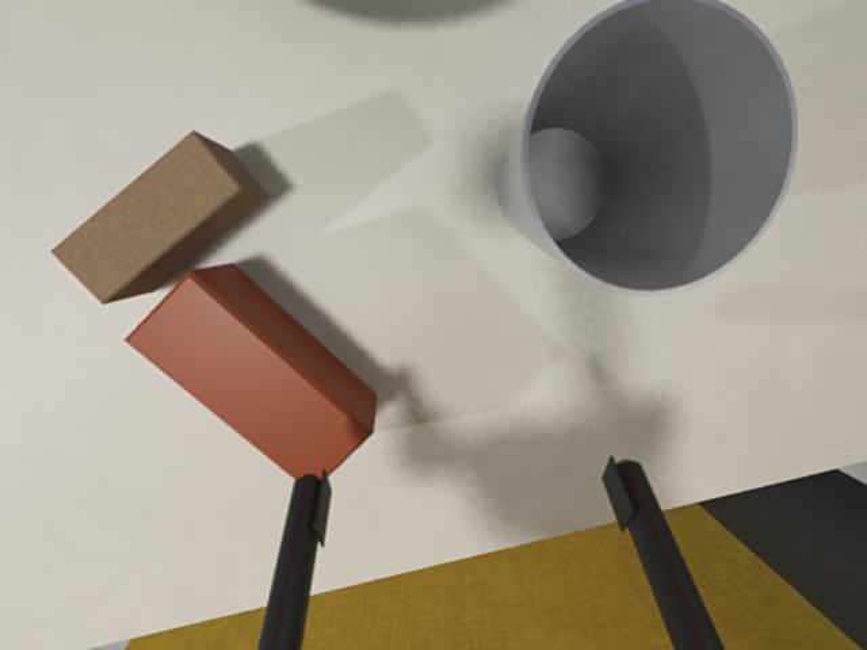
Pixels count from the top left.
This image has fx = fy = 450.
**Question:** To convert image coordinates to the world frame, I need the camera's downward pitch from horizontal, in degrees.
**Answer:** 77°

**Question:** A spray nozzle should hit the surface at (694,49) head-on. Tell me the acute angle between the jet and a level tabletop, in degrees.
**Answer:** 8°

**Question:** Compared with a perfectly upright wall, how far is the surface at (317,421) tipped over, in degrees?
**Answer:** 90°

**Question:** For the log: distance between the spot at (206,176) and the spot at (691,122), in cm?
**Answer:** 14.5 centimeters

